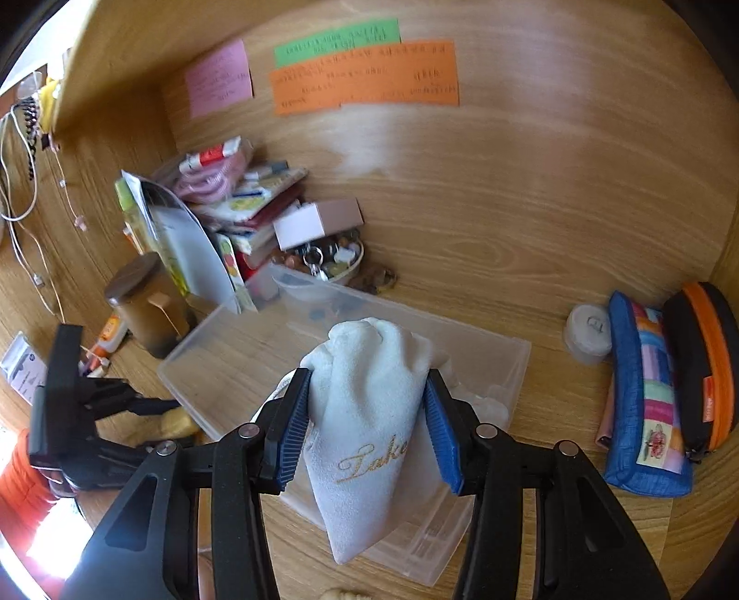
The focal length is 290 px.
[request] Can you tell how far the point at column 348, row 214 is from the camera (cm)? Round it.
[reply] ~30 cm.
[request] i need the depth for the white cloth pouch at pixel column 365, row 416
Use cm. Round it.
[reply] ~10 cm.
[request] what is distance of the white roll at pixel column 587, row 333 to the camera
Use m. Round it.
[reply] ~0.22 m.
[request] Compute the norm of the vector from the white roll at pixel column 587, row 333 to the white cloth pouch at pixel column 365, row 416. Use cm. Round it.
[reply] ~26 cm.
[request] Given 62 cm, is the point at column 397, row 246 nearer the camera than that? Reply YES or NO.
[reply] YES.
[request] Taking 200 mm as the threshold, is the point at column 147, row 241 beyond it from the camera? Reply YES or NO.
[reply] YES.
